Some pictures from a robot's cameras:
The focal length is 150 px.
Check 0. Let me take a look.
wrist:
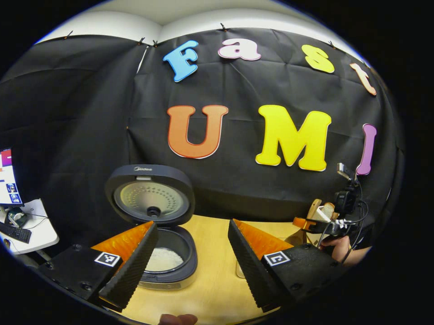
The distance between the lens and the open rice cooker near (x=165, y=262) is 30.9 cm.
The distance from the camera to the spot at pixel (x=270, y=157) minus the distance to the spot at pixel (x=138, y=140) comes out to -13.7 cm.
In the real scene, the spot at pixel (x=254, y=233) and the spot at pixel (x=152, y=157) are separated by 70.7 cm, point to point.
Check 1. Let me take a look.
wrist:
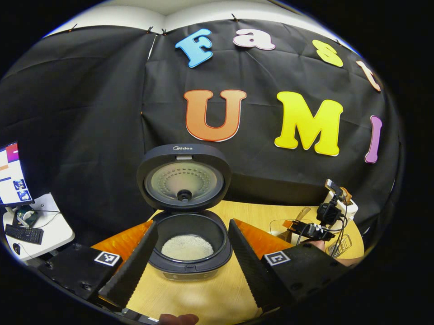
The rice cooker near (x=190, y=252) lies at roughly 33.4 cm from the camera.
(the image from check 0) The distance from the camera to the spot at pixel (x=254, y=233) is 11.3 cm.
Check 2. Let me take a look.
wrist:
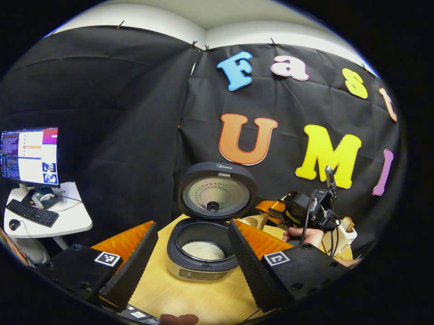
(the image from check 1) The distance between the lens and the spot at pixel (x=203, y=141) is 67.7 cm.
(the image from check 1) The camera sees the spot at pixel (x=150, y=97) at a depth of 67.2 cm.
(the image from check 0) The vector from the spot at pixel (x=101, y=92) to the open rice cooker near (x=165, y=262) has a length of 94.9 cm.
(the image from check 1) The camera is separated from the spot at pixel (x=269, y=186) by 63.9 cm.
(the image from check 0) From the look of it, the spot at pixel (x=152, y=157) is 70.5 cm from the camera.
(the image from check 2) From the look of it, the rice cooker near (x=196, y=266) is 24.3 cm from the camera.
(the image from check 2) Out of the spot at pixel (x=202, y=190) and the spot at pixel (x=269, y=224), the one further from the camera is the spot at pixel (x=269, y=224).
